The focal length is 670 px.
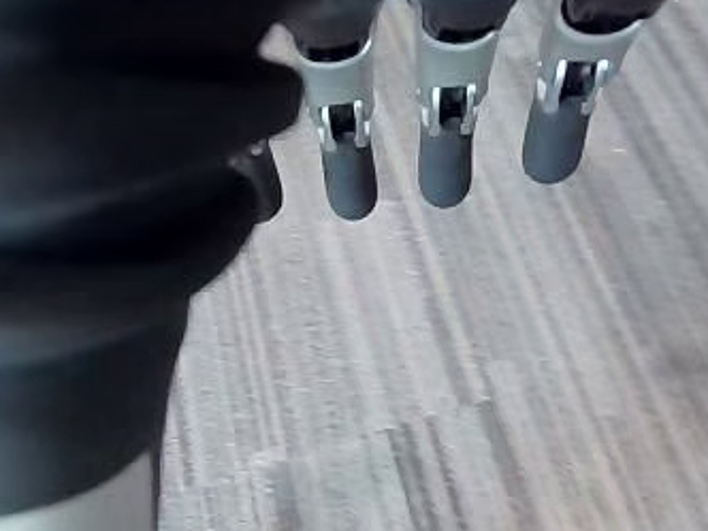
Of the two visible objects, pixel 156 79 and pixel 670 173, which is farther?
pixel 670 173

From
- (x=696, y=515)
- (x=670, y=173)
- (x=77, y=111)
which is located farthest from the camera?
(x=670, y=173)

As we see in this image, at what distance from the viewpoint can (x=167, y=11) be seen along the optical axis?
60 mm

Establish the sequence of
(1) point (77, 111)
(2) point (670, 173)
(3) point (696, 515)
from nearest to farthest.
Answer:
(1) point (77, 111) < (3) point (696, 515) < (2) point (670, 173)

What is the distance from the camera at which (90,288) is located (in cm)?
6.7

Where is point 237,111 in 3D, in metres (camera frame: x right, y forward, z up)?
(-0.012, 0.069, 0.016)

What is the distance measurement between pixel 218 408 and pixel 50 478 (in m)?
0.64

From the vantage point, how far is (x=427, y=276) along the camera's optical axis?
0.74 meters

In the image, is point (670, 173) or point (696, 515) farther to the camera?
point (670, 173)

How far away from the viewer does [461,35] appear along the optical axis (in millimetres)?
141

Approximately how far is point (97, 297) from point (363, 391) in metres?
0.64

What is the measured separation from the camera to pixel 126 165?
62mm

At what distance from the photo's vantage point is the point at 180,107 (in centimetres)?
6.4

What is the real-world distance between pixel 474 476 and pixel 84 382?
612 mm

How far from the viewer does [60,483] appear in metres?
0.09

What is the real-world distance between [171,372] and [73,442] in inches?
0.70

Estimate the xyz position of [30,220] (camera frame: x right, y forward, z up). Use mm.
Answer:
(-30, 61, 4)

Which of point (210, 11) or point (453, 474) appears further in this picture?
point (453, 474)

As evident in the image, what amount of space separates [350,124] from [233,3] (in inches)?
3.83

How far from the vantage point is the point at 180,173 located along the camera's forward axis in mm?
68

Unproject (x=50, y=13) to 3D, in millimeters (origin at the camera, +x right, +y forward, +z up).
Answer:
(-24, 54, 20)

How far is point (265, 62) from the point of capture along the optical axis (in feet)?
0.24

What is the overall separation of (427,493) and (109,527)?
584mm
